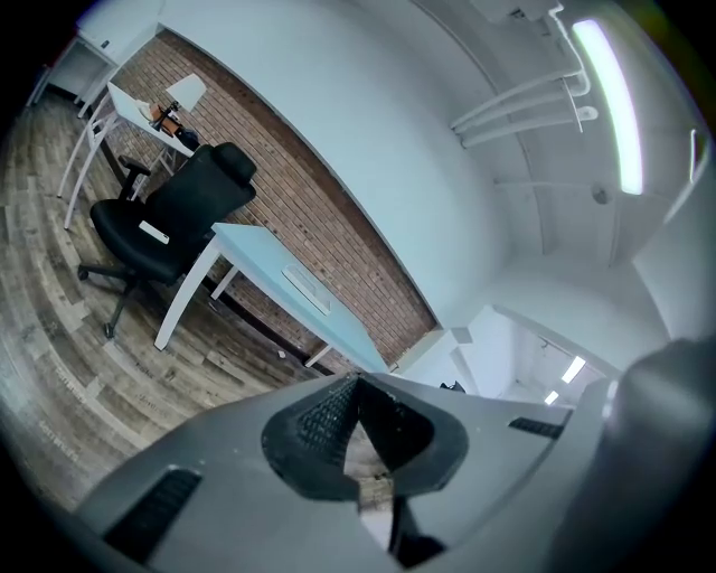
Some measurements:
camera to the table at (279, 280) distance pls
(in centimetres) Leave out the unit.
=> 71.6
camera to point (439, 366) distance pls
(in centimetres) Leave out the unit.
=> 234.6
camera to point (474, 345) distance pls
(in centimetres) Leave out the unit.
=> 248.6
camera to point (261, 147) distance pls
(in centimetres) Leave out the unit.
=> 107.8
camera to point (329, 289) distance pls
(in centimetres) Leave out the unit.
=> 166.0
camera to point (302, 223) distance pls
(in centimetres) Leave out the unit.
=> 139.7
